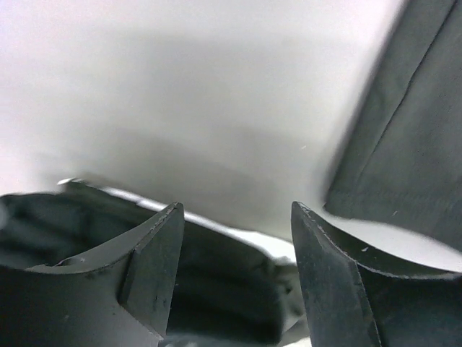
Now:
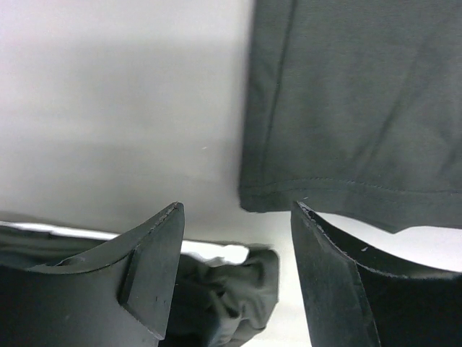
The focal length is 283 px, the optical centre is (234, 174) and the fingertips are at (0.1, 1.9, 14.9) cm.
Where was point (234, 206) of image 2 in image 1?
[319, 207]
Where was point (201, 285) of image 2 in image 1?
[269, 280]
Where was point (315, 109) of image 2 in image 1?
[433, 126]
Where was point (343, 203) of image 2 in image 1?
[433, 224]
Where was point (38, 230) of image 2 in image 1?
[127, 198]
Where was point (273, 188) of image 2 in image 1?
[365, 197]
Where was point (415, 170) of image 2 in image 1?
out of view
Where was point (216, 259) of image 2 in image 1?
[283, 258]
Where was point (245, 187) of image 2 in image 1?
[336, 191]
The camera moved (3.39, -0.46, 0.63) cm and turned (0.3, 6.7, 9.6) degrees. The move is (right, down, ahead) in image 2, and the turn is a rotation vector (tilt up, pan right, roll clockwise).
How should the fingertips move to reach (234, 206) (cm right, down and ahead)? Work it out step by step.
Same point in image 1: (319, 207)
Lens distortion: small
Without the rotation = (319, 207) rotated by (-0.3, -6.7, -9.6) degrees = (288, 196)
Parallax in x = 288 - 234 = 54 px
Pixels from centre = 288 - 234 = 54 px
Depth = (focal length × move right - pixels from centre × move ahead) / parallax = (283 × 3.39 - 54 × 0.63) / 54 = (959.37 - 34.02) / 54 = 925.35 / 54 = 17.1 cm
Right of the camera = (x - centre x) × depth / focal length = (234 - 234) × 17.1 / 283 = 0.0 cm
Down from the camera = (y - centre y) × depth / focal length = (206 - 174) × 17.1 / 283 = 1.9 cm
From the fingertips = (right, down, depth) - fingertips = (0.0, 1.9, 17.1) - (0.1, 1.9, 14.9) = (-0.1, 0.0, 2.2) cm
Between the fingers? maybe
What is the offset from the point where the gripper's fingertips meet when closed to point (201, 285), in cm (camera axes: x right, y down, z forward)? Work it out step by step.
Same point in image 1: (269, 280)
Lens distortion: small
Without the rotation = (269, 280) rotated by (-0.3, -6.7, -9.6) degrees = (253, 276)
Parallax in x = 253 - 201 = 52 px
Pixels from centre = 253 - 234 = 19 px
Depth = (focal length × move right - pixels from centre × move ahead) / parallax = (283 × 3.39 - 19 × 0.63) / 52 = (959.37 - 11.97) / 52 = 947.4 / 52 = 18.2 cm
Right of the camera = (x - centre x) × depth / focal length = (201 - 234) × 18.2 / 283 = -2.1 cm
Down from the camera = (y - centre y) × depth / focal length = (285 - 174) × 18.2 / 283 = 7.1 cm
From the fingertips = (right, down, depth) - fingertips = (-2.1, 7.1, 18.2) - (0.1, 1.9, 14.9) = (-2.2, 5.2, 3.3) cm
Between the fingers? no
